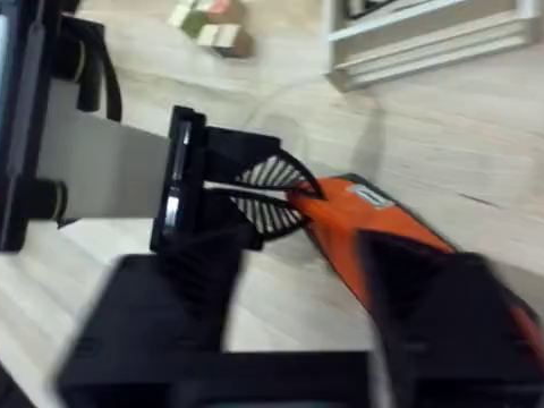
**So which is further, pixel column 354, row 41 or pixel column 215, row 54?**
Pixel column 215, row 54

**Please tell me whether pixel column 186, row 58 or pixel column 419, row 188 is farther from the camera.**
Pixel column 186, row 58

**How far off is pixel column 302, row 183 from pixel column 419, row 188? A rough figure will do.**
11 cm

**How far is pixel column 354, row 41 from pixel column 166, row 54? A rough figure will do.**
34 cm

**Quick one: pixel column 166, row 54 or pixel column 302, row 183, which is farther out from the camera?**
Pixel column 166, row 54

